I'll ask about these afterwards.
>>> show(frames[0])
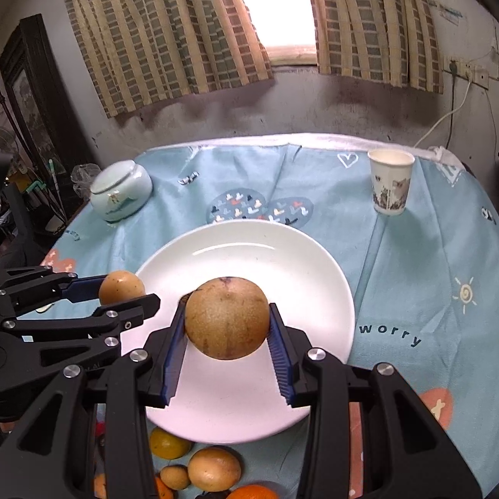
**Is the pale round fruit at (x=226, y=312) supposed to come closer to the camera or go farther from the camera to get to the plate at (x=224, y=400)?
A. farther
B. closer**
A

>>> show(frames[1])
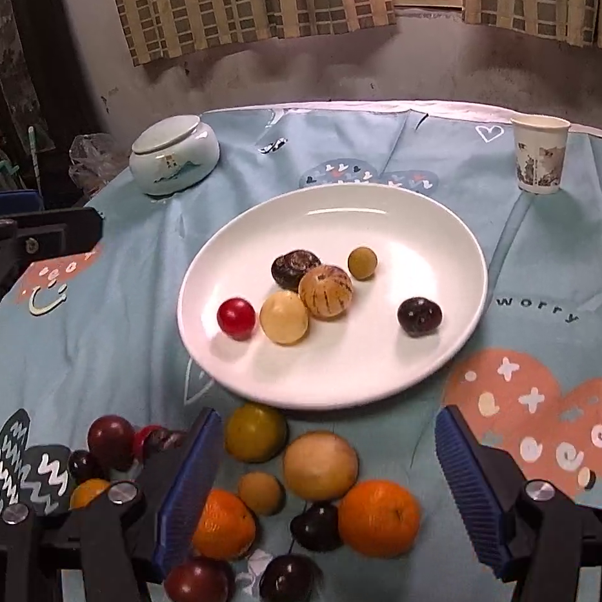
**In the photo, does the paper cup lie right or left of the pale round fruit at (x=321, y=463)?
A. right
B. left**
A

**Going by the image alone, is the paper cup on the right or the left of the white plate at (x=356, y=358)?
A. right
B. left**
A

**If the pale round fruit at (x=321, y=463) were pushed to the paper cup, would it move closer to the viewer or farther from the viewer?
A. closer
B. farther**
B

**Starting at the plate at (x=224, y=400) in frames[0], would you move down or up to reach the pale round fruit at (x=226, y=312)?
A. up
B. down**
A

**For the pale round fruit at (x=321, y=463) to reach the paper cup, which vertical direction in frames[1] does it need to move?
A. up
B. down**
A

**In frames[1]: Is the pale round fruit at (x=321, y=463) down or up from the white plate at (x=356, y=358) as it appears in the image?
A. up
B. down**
B

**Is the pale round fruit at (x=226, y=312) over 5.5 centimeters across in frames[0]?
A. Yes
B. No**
B

